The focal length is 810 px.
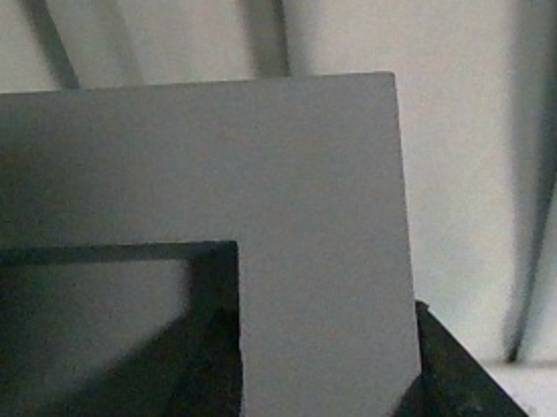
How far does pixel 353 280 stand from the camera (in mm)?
90

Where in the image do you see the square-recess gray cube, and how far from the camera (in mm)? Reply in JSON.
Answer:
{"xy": [61, 179], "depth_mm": 93}

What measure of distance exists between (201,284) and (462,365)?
3.6 cm

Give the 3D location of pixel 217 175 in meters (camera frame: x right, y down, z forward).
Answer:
(-0.007, -0.004, 0.093)

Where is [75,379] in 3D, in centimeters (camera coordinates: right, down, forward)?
(-2.7, 2.2, 10.7)

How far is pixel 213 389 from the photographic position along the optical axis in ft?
0.28

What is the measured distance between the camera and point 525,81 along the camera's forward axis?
30.5 cm

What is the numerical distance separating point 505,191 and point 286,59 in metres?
0.12

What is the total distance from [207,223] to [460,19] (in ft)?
0.69

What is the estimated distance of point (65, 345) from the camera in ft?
0.35

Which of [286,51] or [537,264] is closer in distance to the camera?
[286,51]

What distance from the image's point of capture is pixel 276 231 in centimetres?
9.1

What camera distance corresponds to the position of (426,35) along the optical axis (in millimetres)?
281

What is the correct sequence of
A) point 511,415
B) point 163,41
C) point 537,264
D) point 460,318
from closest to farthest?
point 511,415 → point 163,41 → point 537,264 → point 460,318

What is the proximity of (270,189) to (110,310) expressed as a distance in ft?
0.10

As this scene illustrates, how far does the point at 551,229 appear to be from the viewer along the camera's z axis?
1.242 ft

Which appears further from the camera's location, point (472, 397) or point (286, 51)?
point (286, 51)

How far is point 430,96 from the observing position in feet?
1.01
